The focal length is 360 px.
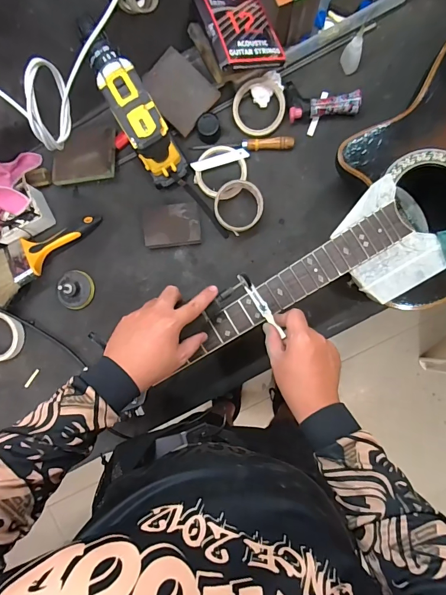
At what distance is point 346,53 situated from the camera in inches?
24.81

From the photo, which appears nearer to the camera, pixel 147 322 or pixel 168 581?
pixel 168 581

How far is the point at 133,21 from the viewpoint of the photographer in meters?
0.553

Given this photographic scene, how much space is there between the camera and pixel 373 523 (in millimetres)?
361

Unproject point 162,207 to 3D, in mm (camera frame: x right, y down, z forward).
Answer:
(-111, -162, 656)

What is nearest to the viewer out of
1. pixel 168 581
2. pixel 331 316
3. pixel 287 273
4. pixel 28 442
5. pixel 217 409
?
pixel 168 581

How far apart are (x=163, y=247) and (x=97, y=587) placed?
1.762 feet

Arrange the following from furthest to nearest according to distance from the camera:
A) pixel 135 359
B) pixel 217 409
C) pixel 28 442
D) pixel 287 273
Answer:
pixel 217 409 → pixel 287 273 → pixel 135 359 → pixel 28 442

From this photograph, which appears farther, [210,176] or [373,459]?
[210,176]

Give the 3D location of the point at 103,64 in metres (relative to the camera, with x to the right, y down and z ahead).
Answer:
(-0.156, -0.302, 0.478)

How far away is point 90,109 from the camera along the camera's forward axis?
661 millimetres

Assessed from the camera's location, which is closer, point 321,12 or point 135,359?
point 135,359

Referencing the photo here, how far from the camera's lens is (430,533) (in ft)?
1.107

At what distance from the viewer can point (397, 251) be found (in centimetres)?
54.3

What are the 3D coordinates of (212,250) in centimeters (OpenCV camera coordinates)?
(-2.1, -8.6, 66.9)

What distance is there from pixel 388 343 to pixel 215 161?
104.3cm

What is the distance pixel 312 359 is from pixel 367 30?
613 mm

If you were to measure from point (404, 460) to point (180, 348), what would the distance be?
1.258 metres

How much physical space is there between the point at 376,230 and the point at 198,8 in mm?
445

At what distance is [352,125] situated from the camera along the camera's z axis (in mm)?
658

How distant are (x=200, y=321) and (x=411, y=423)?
1203 mm

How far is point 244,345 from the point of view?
639 mm

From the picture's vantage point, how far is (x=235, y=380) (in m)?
0.659
